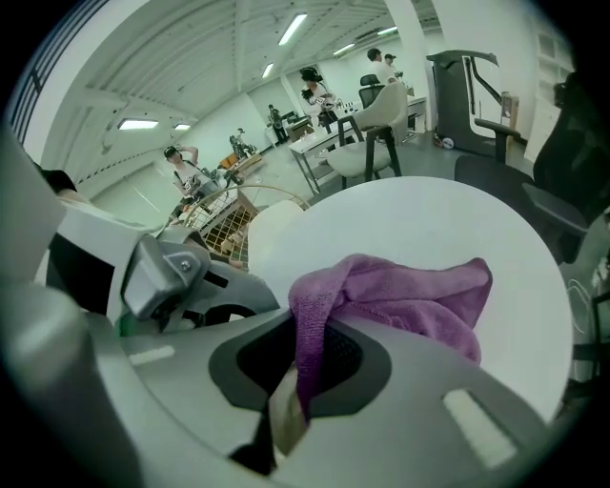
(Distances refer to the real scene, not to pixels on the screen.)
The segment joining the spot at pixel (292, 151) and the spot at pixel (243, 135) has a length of 411.5 cm.
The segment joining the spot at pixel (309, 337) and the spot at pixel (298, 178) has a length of 259.8 cm.
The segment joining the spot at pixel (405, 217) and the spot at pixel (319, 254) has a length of 14.4 cm.
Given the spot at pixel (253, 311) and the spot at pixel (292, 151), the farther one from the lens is the spot at pixel (292, 151).
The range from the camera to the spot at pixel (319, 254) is 22.8 cm.
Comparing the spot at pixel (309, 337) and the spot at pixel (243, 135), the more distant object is the spot at pixel (243, 135).
